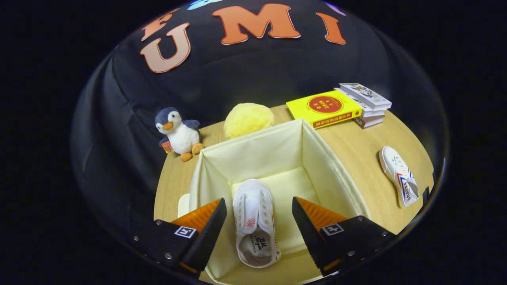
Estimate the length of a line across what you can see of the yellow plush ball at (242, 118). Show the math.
True span ~ 15.1 cm
Edge pixels: (223, 124), (270, 110)
Span in the image = sqrt((270 - 223)**2 + (124 - 110)**2) = 49 px
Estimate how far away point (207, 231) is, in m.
0.08
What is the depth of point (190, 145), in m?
0.45
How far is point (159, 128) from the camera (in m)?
0.36
